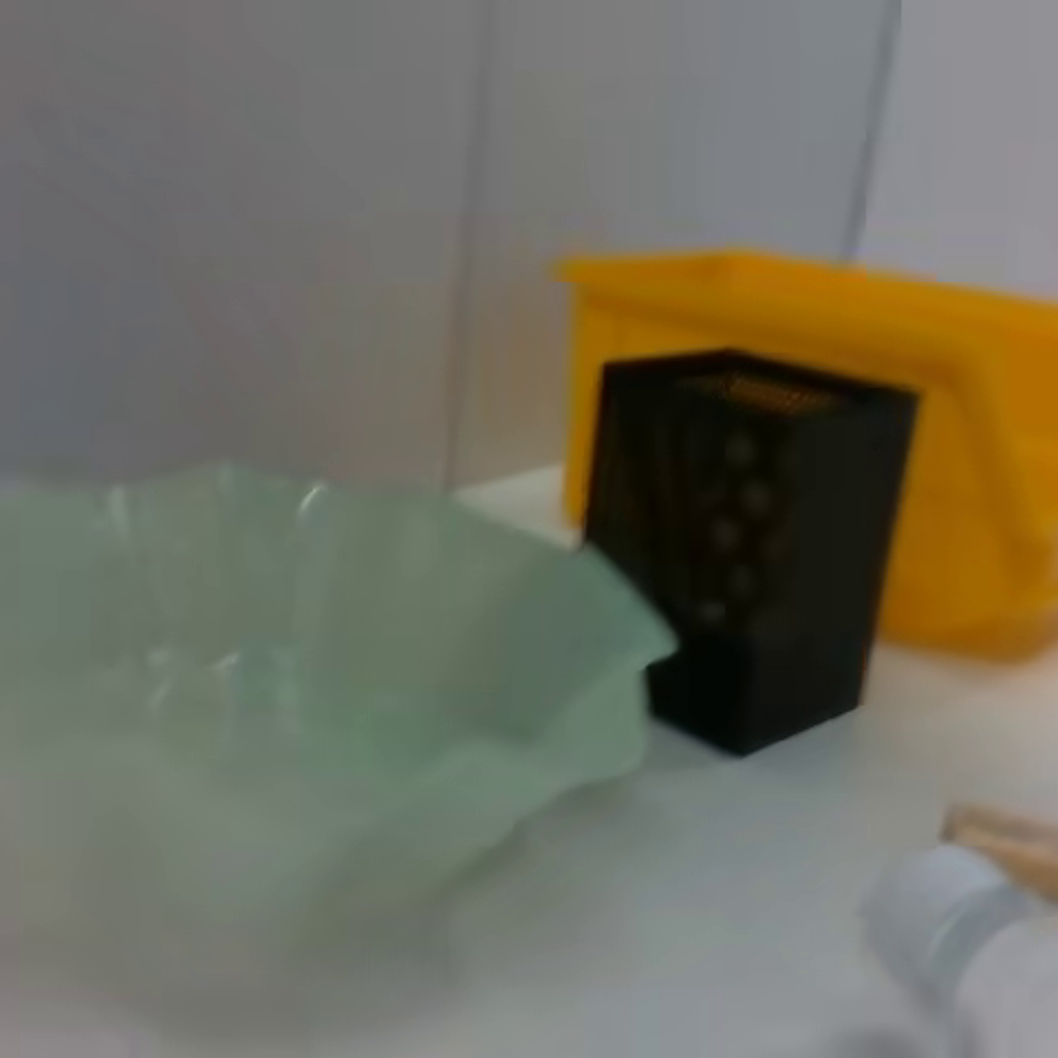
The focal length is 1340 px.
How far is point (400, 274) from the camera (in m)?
0.59
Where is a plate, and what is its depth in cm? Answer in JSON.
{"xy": [203, 664], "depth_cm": 42.4}
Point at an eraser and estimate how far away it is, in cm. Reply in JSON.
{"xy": [1015, 847], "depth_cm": 34.7}
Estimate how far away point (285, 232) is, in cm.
53.2
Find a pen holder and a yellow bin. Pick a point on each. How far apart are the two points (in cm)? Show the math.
Pen holder: pixel (752, 541), depth ≈ 38.8 cm
Yellow bin: pixel (1028, 497), depth ≈ 46.2 cm
Difference in the image plane ≈ 11.2 cm
Depth difference = 46.2 − 38.8 = 7.4 cm
Distance = √(difference in the image plane² + depth difference²) = √(11.2² + 7.4²) = 13.4 cm
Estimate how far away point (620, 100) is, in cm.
67.8
